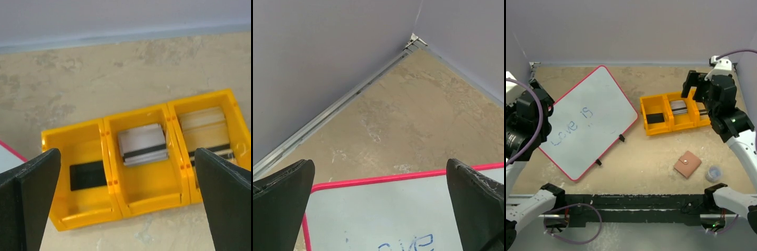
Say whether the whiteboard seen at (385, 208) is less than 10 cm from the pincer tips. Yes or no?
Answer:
no
